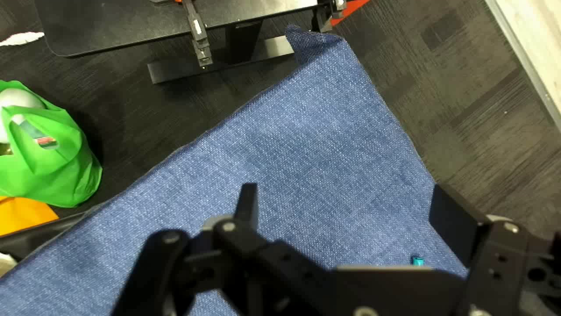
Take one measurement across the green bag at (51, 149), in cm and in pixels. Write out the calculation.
True size ≈ 31.1 cm
Edge pixels: (51, 103), (51, 205)
Size in the image = 205 - 103 = 102 px
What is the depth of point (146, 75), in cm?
114.3
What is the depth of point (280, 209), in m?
0.512
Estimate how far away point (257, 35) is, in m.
0.886
